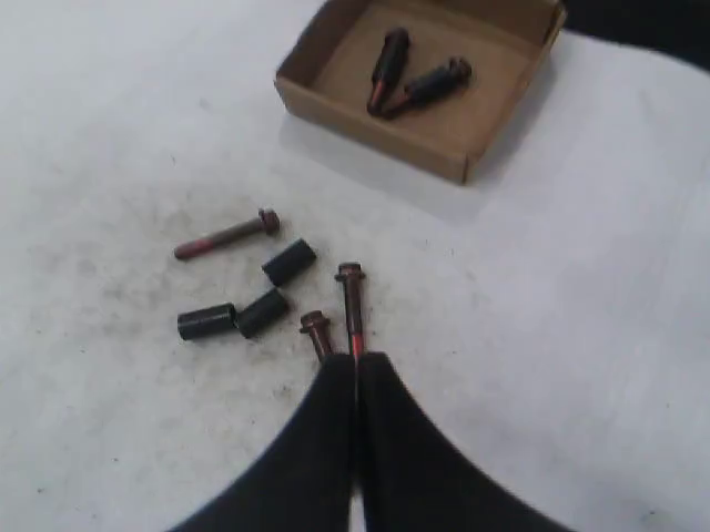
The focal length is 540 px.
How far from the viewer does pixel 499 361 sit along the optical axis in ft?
1.09

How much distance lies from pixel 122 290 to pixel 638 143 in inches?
14.52

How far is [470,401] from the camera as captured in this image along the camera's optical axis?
32.4 cm

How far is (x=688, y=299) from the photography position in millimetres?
335

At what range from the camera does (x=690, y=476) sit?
0.30 meters

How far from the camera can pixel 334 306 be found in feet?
1.16

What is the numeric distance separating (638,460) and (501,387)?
0.08m

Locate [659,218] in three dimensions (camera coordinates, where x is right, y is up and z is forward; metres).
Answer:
(0.198, 0.015, 0.357)

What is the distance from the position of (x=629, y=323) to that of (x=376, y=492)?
0.30m

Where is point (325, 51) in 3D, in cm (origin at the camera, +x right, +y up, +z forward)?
(-2.3, 14.9, 42.9)

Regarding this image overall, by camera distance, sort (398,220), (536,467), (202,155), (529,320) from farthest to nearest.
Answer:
(202,155), (398,220), (529,320), (536,467)

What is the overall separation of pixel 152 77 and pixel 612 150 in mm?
357

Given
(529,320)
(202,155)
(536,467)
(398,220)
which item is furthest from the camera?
(202,155)

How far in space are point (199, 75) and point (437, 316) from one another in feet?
0.89

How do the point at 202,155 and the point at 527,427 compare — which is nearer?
the point at 527,427

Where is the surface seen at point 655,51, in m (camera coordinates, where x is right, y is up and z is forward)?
(0.224, 0.142, 0.410)

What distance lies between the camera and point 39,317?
14.59 inches

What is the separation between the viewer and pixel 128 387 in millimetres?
346

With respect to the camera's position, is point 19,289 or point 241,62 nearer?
point 19,289

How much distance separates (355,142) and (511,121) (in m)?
0.12

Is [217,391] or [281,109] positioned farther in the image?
[281,109]

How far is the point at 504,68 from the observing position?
41.5cm

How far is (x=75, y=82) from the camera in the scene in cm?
45.1
